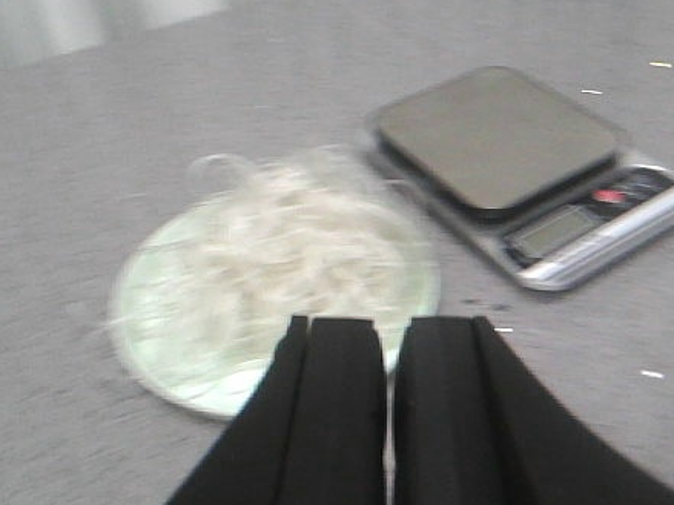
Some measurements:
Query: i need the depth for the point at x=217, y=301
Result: 40.4 centimetres
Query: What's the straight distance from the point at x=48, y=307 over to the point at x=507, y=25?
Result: 48.4 centimetres
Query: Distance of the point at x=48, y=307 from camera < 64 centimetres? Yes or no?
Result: yes
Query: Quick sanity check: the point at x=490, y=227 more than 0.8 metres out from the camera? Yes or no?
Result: no
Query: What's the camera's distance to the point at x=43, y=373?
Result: 44.0 centimetres
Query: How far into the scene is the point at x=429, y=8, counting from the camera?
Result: 75.3 centimetres
